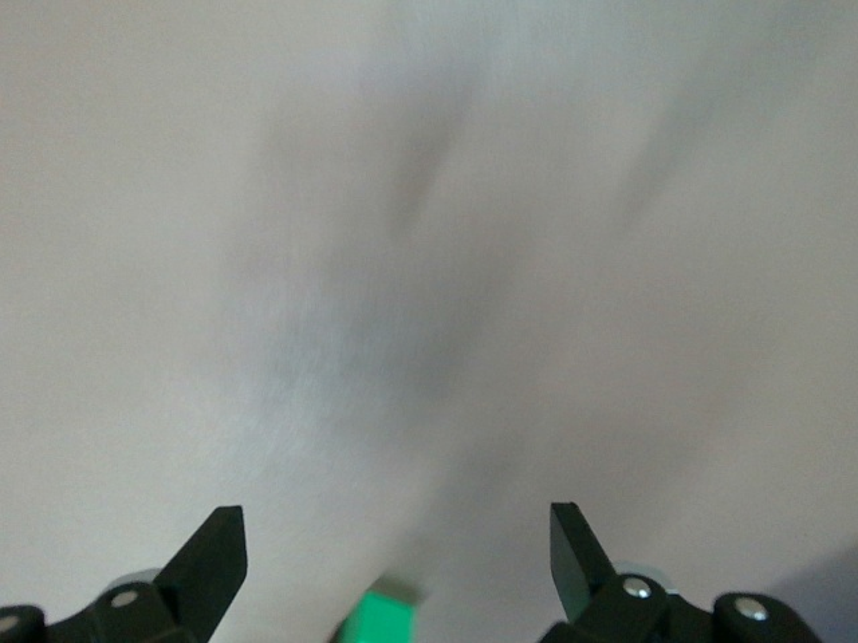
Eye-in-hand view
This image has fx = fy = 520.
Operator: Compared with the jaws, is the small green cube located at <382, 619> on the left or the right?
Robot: Relative to the end effector, the small green cube located at <382, 619> falls on the left.
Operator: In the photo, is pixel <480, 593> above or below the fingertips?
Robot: In the photo, pixel <480, 593> is below the fingertips.
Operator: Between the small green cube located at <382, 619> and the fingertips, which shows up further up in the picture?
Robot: In the picture, the fingertips appear further up.
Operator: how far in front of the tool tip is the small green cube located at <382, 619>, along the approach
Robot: The approach depth from the fingertips to the small green cube located at <382, 619> is about 151 millimetres.
